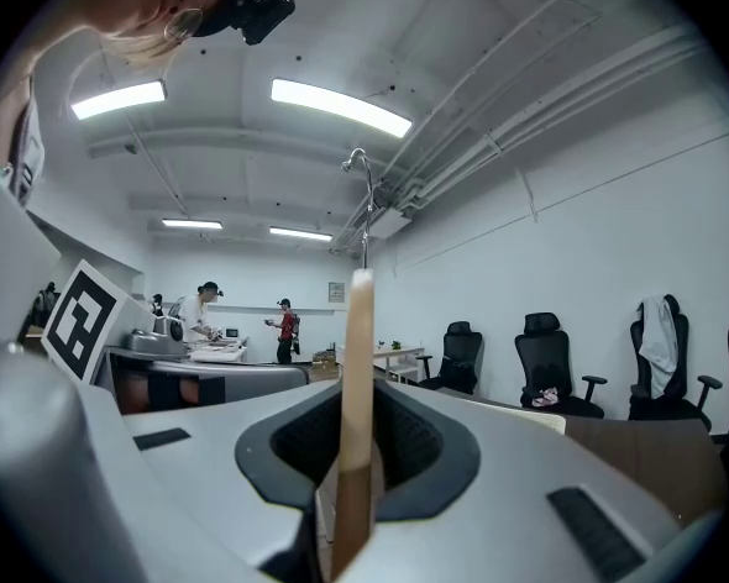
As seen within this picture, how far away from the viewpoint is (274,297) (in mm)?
4351

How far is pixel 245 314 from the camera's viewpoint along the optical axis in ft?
13.164

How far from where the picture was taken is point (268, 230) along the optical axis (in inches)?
159.16

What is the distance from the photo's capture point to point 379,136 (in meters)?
2.089

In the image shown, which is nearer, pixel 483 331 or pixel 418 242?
pixel 483 331

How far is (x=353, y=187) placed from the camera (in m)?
3.001

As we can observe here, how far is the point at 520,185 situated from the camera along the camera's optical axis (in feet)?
4.973

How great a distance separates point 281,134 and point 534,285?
3346mm

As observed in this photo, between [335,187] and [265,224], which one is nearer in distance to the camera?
[335,187]

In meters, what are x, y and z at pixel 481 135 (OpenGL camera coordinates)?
(1.488, 1.998, -1.715)

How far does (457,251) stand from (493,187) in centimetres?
96.1

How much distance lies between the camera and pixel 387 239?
4.139 meters

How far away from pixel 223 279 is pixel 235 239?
39.93 inches

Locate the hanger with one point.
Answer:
(358, 372)

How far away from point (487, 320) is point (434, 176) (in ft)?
6.653

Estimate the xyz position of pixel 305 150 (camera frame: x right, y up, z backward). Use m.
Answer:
(-0.826, 1.978, -2.177)

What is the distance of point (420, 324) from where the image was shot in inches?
117.45
